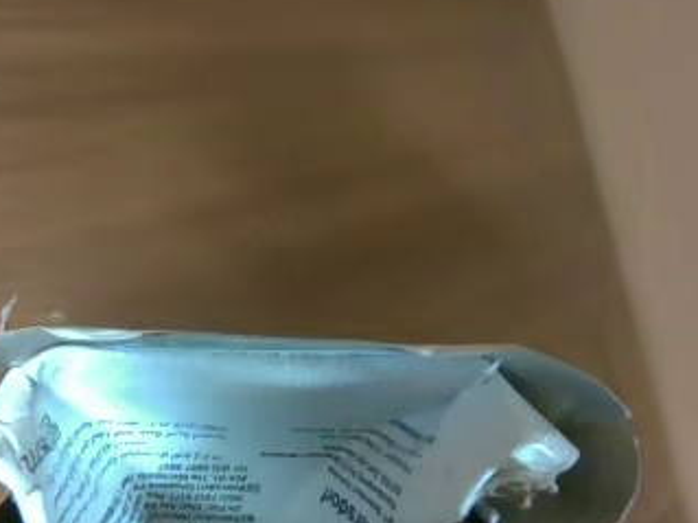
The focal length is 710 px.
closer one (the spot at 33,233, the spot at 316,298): the spot at 33,233
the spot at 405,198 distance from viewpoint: 295 mm
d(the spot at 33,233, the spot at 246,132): 84 mm
